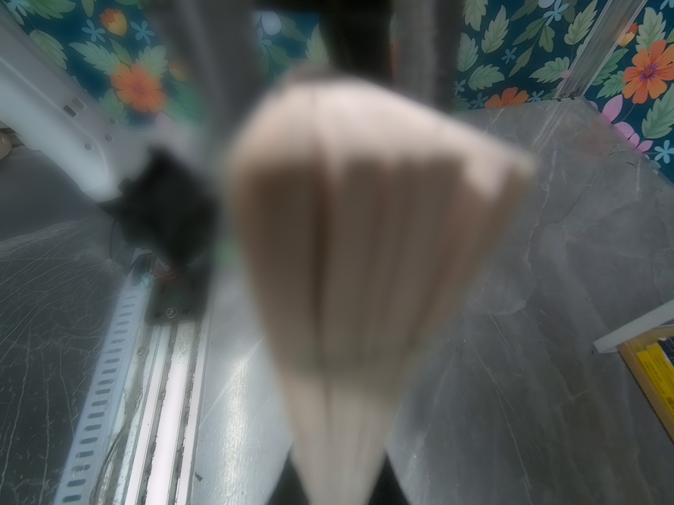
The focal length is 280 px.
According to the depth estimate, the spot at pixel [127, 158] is twenty-six centimetres from the camera.
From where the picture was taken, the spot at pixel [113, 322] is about thirty-seven centimetres away.
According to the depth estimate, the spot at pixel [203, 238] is forty centimetres from the camera.
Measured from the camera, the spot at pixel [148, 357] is thirty-four centimetres away.
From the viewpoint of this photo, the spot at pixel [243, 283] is thirty-nine centimetres away.
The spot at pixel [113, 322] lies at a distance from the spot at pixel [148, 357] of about seven centimetres.
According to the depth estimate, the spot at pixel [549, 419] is thirty centimetres from the camera.
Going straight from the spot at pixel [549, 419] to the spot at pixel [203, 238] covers forty-six centimetres.
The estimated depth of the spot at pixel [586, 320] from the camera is thirty-five centimetres.
